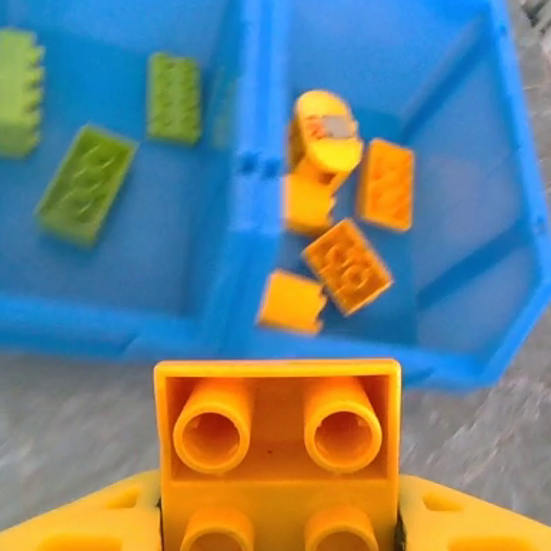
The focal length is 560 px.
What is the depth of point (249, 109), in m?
0.248
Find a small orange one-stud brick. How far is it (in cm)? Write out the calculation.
Pixel: (341, 257)
Edges: (324, 233), (372, 300)
Size in pixels = sqrt((372 - 324)^2 + (300 - 233)^2) = 82 px
True size ≈ 5.0 cm
Depth = focal length * true size / size in pixels = 560 * 5.0 / 82 = 34.1 cm
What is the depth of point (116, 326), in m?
0.251
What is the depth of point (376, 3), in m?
0.340
